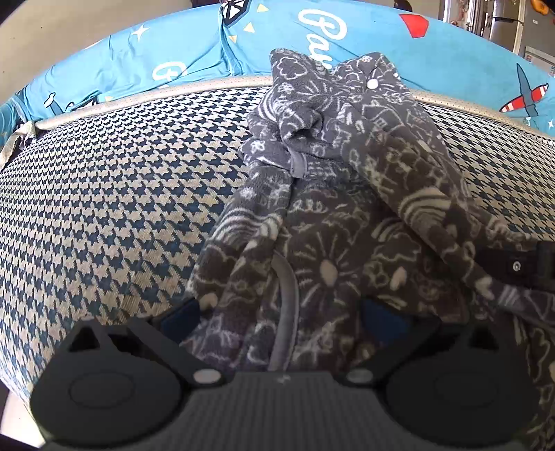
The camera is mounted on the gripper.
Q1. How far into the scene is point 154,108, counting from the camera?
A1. about 0.362 m

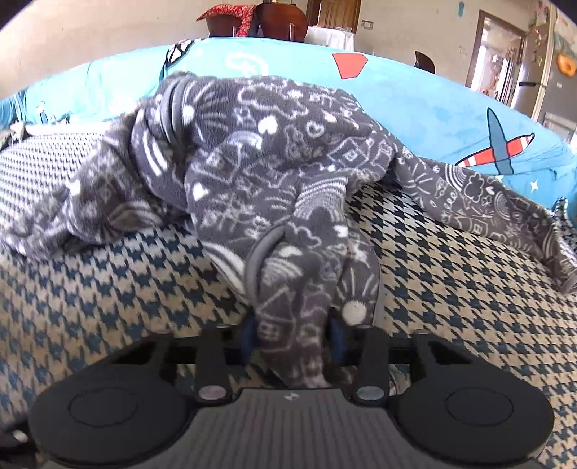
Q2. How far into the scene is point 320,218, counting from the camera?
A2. about 0.174 m

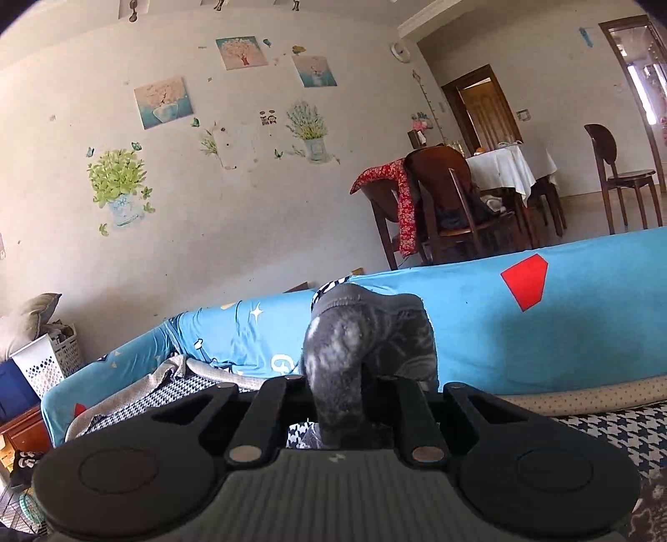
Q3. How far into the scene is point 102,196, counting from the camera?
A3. about 1.166 m

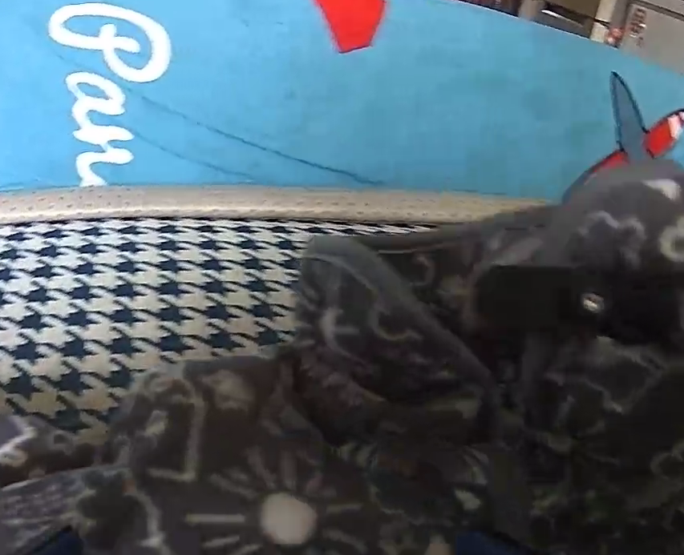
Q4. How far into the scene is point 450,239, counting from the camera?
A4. about 0.205 m

